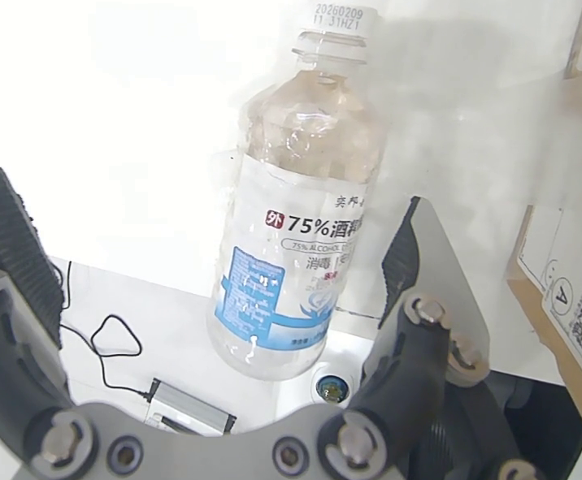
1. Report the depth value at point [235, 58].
Point [235, 58] lies at roughly 19.1 cm from the camera.
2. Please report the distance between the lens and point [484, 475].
The depth of point [484, 475] is 8.1 cm.
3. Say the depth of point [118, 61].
In this image, the depth of point [118, 61] is roughly 19.8 cm.
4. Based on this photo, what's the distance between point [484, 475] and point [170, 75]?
The real-world distance between point [484, 475] and point [170, 75] is approximately 20.4 cm.
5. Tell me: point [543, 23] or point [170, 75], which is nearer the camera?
Of point [543, 23] and point [170, 75], the camera is closer to point [543, 23].
